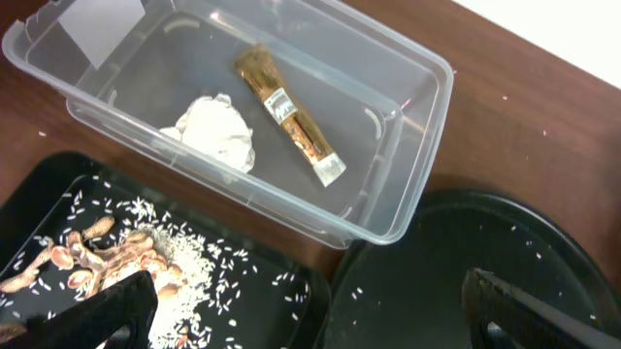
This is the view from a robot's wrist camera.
### Who's closer to the camera, point (567, 102) or point (473, 311)?
Point (473, 311).

### which is nearer, point (459, 332) or point (475, 284)
Point (475, 284).

### What is the direct line distance between point (459, 332) and point (475, 284)? A rough figure will do.
12 inches.

### Depth estimate for point (184, 326), please. A rough figure will do.
11 inches.

